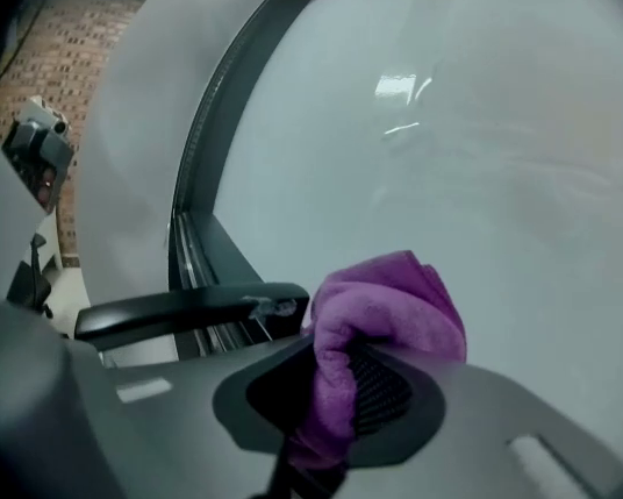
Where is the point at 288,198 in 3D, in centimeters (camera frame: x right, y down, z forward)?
(-2.9, -6.4, 21.6)

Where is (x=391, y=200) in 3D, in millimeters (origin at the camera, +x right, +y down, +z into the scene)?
(62, -39, 126)

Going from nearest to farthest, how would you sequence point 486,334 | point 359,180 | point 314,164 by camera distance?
point 486,334 → point 359,180 → point 314,164

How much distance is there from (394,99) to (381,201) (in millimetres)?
98

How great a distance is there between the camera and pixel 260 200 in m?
0.259

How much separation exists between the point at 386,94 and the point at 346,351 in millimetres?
208

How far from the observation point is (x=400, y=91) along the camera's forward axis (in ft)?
0.366

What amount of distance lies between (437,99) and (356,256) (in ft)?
0.493

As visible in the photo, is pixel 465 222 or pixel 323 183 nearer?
pixel 465 222

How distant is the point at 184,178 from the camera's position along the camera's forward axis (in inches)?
13.78

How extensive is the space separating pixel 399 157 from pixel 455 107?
0.061 meters

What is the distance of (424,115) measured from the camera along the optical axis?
10.1 centimetres

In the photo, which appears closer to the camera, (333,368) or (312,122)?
(333,368)

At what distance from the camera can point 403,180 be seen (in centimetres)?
11.8

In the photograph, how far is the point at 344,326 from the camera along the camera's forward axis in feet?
0.277

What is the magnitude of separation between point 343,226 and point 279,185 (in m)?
0.119

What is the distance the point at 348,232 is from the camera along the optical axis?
0.513ft

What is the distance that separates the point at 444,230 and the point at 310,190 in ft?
0.455

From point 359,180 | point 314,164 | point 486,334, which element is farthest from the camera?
point 314,164

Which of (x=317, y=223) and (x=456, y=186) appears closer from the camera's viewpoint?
(x=456, y=186)

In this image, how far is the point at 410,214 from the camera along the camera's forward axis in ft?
0.380

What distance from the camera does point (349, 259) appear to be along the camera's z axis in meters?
0.156

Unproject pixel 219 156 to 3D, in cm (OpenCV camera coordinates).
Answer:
(-21.5, -21.0, 35.8)
